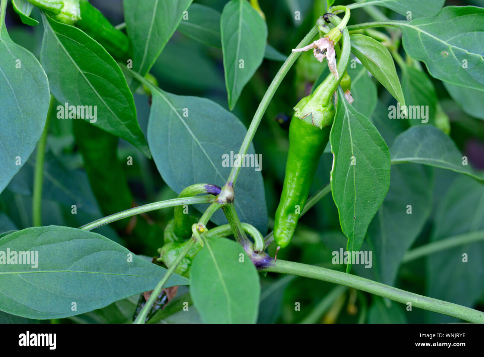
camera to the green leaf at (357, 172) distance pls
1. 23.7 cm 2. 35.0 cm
1.
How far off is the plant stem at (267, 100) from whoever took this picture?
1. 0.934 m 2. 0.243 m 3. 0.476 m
2.
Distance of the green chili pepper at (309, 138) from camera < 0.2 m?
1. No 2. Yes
1.
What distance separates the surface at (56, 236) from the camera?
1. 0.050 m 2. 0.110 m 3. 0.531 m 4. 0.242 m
4.
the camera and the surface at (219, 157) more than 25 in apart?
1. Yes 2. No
2.
